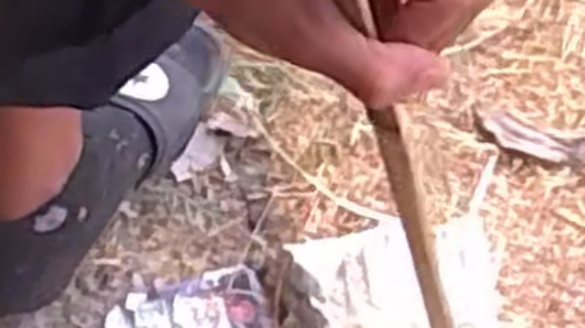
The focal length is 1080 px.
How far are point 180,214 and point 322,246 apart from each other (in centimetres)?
11.4

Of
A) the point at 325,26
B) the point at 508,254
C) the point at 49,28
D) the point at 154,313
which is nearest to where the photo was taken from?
the point at 325,26

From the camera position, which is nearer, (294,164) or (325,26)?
(325,26)

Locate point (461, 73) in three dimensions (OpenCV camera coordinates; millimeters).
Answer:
(129, -70, 858)

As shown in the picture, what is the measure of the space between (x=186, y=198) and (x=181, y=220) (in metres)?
0.018

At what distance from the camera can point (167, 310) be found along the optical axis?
0.741 metres

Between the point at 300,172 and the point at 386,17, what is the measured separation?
0.418m

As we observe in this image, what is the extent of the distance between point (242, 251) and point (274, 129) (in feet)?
0.318

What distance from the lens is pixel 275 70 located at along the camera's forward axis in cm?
83.3

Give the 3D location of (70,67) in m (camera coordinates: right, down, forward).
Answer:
(-0.111, -0.048, 0.534)

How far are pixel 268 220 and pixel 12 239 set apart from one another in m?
0.209

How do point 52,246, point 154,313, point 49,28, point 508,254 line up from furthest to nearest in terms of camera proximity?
point 508,254
point 154,313
point 52,246
point 49,28

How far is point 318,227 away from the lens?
30.97 inches

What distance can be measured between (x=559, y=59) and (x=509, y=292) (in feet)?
0.639

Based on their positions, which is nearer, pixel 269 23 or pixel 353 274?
pixel 269 23

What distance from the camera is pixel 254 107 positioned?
0.813 meters

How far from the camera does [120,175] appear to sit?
702 mm

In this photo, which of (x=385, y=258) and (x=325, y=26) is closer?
(x=325, y=26)

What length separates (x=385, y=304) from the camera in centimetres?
71.7

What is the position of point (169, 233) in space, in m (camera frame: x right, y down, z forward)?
(-0.089, 0.050, 0.780)

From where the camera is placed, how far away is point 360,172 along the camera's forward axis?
2.642ft

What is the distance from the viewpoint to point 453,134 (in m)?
0.838

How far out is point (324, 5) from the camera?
1.244 ft
